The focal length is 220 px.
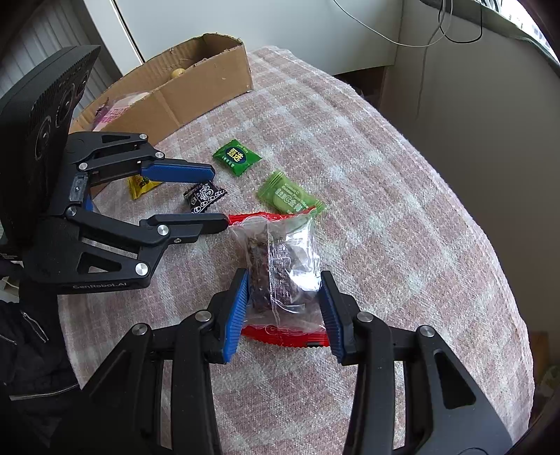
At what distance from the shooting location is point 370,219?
13.9 cm

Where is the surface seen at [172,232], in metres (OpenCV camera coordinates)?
(-0.065, 0.007, 0.118)

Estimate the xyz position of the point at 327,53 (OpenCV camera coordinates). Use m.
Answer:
(0.106, -0.382, 0.374)

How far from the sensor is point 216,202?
0.527 feet

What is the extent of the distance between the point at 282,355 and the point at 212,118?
0.752 feet

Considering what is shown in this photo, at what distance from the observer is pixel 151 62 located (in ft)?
0.738

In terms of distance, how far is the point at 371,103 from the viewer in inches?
24.20

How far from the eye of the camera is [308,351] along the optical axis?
0.361 feet

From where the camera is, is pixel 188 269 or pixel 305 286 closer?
pixel 305 286

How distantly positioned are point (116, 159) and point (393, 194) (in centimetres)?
20.4

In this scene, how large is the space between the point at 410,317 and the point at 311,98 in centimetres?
21.6

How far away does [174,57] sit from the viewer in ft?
0.796

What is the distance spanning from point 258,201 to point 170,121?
0.464 feet

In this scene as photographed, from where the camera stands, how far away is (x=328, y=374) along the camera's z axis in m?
0.102

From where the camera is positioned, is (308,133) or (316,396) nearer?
(316,396)

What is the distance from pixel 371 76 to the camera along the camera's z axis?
1.765 feet

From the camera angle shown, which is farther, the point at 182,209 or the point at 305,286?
the point at 182,209

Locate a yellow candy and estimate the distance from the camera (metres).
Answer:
(142, 184), 0.169 metres
